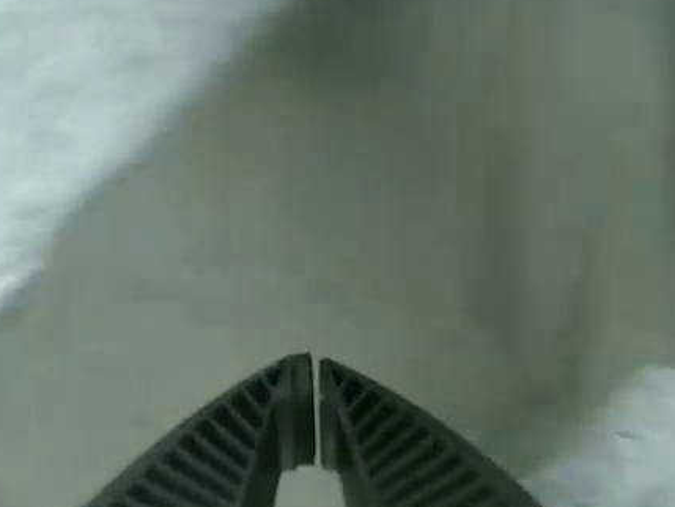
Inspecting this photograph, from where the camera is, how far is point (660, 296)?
0.200 metres

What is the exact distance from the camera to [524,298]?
8.06 inches

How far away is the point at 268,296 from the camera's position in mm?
212

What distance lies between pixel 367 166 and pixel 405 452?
104mm

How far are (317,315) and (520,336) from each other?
0.196 feet

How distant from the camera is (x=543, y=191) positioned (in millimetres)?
193

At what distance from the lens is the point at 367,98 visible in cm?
18.9

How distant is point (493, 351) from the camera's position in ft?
0.698

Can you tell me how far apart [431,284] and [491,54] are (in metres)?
0.066

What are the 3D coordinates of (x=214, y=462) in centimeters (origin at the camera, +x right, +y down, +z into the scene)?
(-1.8, 3.0, 10.3)

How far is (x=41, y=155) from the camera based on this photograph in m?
0.202

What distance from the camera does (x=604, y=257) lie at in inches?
7.75

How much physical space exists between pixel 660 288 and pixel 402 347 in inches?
2.92

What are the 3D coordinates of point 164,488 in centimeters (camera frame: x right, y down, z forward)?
(-2.3, 3.2, 9.8)

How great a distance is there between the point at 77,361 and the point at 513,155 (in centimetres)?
14.6

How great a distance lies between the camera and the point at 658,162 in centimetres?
18.6

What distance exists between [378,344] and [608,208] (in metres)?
0.075

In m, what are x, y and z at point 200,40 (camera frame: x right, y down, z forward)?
(-0.036, -0.056, 0.188)
